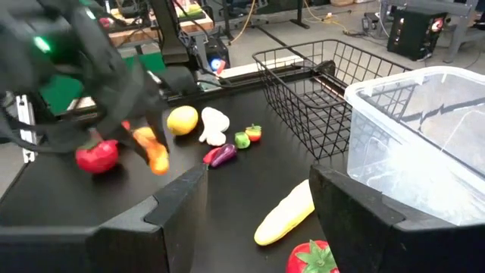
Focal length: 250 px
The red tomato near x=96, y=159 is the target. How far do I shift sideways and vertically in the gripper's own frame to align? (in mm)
Move the gripper 266 mm to the left and 137 mm down.
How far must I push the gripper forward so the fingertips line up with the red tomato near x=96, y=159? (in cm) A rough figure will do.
It's 29 cm.
